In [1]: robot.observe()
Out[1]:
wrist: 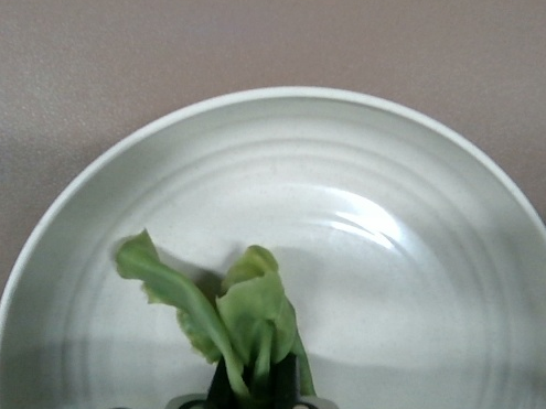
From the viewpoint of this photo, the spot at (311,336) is 15.3 centimeters away.
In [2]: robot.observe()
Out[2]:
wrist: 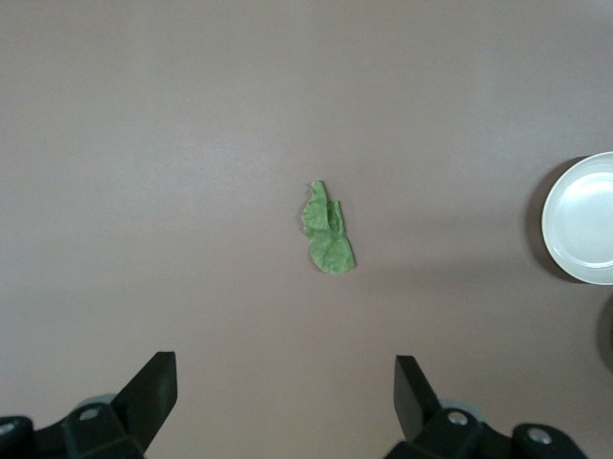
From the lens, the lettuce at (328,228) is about 57.6 centimeters away.
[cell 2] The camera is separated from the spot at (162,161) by 59.2 centimeters.
